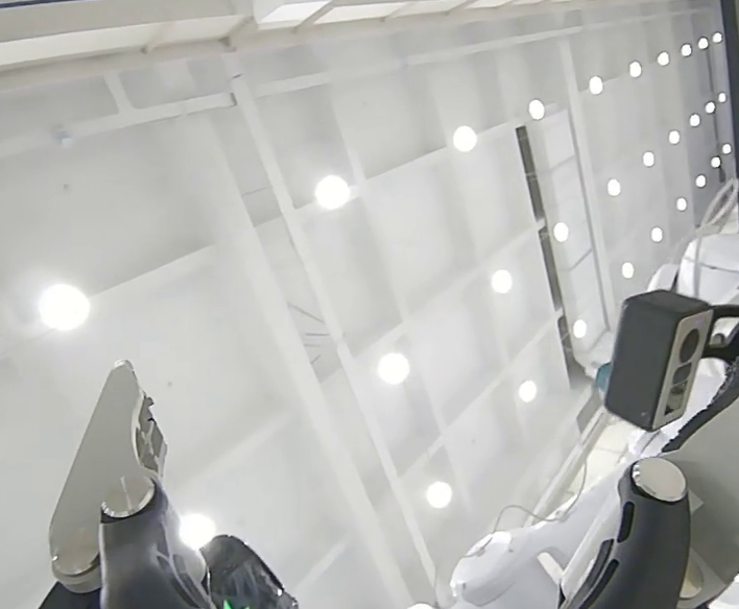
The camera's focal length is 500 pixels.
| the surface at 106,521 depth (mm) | 82 |
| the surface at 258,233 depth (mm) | 3512 |
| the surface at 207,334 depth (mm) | 3287 |
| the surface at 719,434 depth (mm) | 83 |
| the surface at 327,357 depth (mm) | 3712 |
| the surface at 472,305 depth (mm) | 4499 |
